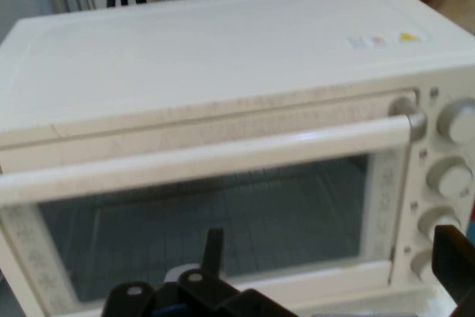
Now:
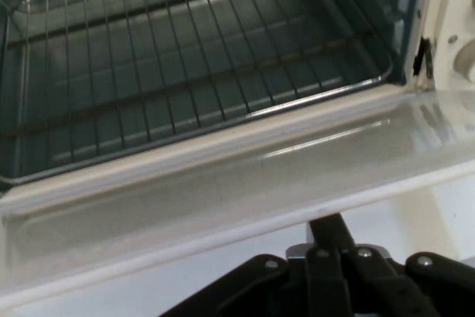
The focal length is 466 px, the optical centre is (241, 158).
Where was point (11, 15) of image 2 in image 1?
hidden
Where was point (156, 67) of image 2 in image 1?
[194, 236]
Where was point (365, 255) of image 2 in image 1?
on the gripper
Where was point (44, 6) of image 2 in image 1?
hidden
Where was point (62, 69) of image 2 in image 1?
[124, 231]
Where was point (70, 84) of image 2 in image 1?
[129, 243]
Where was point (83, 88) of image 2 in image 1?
[138, 248]
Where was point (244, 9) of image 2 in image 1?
[264, 199]
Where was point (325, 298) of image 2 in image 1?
on the gripper
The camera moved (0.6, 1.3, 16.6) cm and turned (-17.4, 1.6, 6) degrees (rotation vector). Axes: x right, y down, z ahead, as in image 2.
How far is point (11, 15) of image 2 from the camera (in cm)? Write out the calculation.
Same point in image 1: hidden, so can't triangulate
Estimated depth ≈ 56.0 cm
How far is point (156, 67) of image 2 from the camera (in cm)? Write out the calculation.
Same point in image 1: (194, 236)
Lens distortion: small
With the camera's turn undone = (194, 236) rotated by (17.4, -1.6, -6) degrees = (182, 99)
Shift in y = 99 - 67 = 32 px
Pixels from centre = 99 - 158 = -59 px
Depth = (focal length * move down - pixels from centre * move ahead) / shift = (466 * 1.3 - (-59) * 16.6) / 32 = (605.8 - (-979.4)) / 32 = 1585.2 / 32 = 49.5 cm
